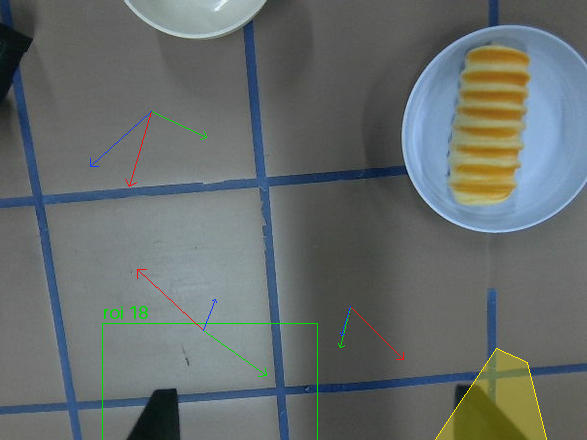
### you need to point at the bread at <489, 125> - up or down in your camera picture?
up

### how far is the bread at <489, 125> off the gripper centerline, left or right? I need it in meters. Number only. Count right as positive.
0.185

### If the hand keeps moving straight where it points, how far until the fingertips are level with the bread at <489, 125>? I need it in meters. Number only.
0.275

